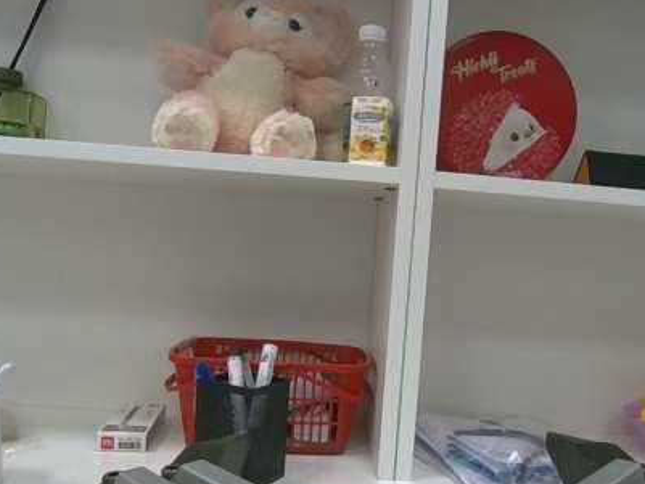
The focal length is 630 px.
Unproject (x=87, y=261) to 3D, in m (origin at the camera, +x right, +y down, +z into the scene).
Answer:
(-0.332, 0.030, 0.918)

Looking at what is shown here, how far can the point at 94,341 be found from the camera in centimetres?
91.6

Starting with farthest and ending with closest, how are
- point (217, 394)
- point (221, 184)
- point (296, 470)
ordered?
1. point (221, 184)
2. point (296, 470)
3. point (217, 394)

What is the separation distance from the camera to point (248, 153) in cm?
78.2

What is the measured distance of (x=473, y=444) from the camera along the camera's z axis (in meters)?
0.688

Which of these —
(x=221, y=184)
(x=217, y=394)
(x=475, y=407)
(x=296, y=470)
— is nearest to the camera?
(x=217, y=394)

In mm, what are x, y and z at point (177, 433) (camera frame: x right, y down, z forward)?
(-188, 250, 813)

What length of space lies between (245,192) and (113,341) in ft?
0.942

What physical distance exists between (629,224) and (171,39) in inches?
28.16

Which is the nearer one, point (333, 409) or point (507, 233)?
point (333, 409)

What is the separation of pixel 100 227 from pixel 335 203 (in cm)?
33.4

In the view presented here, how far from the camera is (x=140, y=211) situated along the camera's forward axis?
3.014 ft

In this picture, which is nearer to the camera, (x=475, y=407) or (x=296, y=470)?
(x=296, y=470)

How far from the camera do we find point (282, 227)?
0.922 metres

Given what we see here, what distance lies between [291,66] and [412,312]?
0.368m

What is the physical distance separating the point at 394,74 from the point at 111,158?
346 millimetres

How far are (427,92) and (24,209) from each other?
23.16 inches

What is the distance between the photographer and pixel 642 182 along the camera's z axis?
0.816m

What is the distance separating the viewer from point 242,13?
0.840 m

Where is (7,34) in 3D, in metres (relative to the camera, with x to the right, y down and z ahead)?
(-0.431, -0.283, 0.922)

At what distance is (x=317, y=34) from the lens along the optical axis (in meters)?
0.855

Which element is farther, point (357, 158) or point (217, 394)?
point (357, 158)

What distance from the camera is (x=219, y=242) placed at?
0.920m
